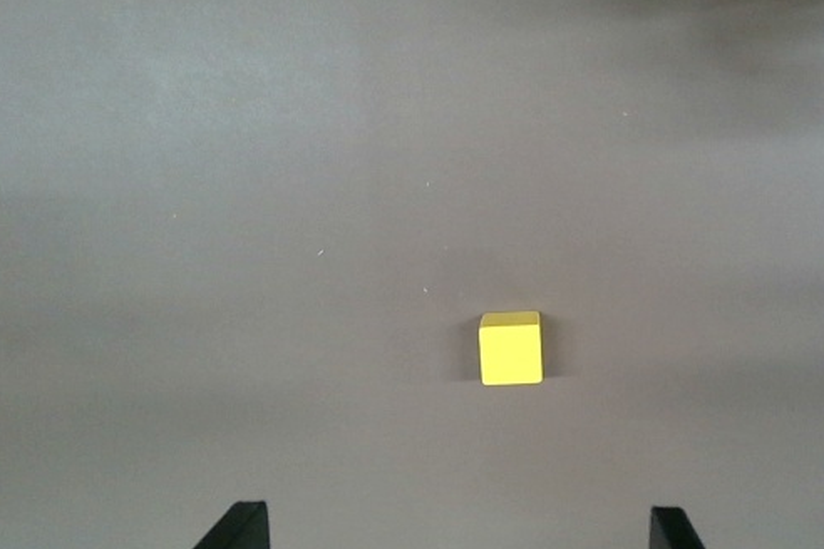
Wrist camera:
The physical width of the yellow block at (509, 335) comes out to 4.9 centimetres.
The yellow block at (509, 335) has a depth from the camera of 52.1 centimetres.
